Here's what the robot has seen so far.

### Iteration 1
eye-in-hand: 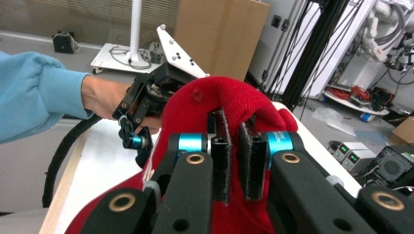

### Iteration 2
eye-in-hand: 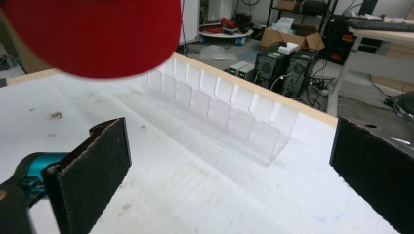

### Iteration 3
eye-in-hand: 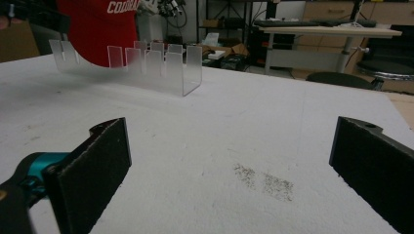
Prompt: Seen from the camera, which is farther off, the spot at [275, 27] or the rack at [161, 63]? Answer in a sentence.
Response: As for the spot at [275, 27] and the rack at [161, 63], the farther away is the spot at [275, 27].

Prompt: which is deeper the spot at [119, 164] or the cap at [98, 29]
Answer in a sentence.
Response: Between the spot at [119, 164] and the cap at [98, 29], the greater distance from the camera belongs to the cap at [98, 29].

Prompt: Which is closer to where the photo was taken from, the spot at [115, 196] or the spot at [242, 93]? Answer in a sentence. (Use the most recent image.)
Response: Looking at the spot at [115, 196] and the spot at [242, 93], the camera sits closer to the spot at [115, 196].

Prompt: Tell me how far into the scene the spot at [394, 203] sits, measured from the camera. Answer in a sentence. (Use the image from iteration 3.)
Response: Seen from the camera, the spot at [394, 203] lies at a depth of 0.06 meters.

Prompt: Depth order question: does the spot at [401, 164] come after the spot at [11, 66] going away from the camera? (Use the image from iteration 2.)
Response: No

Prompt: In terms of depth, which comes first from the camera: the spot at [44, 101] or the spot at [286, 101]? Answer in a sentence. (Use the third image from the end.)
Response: Comparing the spot at [44, 101] with the spot at [286, 101], the nearer to the camera is the spot at [44, 101].

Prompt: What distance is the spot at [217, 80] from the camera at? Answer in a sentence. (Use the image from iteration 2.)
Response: Seen from the camera, the spot at [217, 80] lies at a depth of 0.38 meters.

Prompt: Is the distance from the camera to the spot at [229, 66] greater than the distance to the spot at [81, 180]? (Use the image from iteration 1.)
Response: Yes

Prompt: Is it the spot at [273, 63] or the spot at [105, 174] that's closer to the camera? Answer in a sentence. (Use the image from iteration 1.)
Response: Comparing the spot at [273, 63] and the spot at [105, 174], the smaller distance from the camera belongs to the spot at [105, 174].

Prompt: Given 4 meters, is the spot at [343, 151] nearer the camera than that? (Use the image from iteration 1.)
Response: Yes

